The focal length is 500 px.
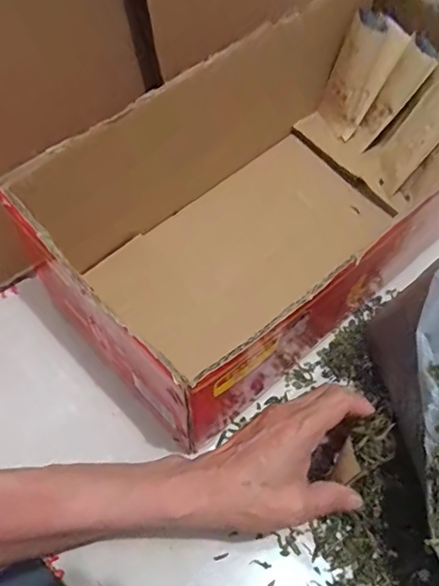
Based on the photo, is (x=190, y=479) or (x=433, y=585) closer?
(x=190, y=479)

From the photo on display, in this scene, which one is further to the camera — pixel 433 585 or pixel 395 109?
pixel 395 109

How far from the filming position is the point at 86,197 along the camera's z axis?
0.469 meters

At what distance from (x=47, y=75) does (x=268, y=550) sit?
1.643 feet

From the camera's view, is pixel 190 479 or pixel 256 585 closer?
pixel 190 479

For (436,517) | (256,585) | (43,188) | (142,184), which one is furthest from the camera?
(142,184)

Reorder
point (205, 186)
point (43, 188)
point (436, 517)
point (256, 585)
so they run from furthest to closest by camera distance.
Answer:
point (205, 186) → point (43, 188) → point (256, 585) → point (436, 517)

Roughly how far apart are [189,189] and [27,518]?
0.369 m

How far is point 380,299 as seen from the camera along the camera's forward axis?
526 mm

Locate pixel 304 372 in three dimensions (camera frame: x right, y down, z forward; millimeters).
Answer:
(82, 79, 476)

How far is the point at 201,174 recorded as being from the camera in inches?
22.32

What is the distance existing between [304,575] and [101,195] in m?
0.373

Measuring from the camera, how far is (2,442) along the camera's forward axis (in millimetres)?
438

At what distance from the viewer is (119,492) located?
326mm

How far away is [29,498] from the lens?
0.321 metres

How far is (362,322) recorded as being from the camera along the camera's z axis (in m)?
0.510

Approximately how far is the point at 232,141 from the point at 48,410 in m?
0.331

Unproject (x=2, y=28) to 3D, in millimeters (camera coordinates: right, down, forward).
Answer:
(-180, -211, 489)

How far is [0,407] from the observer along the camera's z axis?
18.04 inches

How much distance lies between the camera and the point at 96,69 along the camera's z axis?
1.958 feet

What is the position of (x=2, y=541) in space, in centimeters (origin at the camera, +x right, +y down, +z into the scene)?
(-14.5, 16.7, 31.5)

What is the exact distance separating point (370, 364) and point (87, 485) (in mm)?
287

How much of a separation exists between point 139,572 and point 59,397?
178 mm
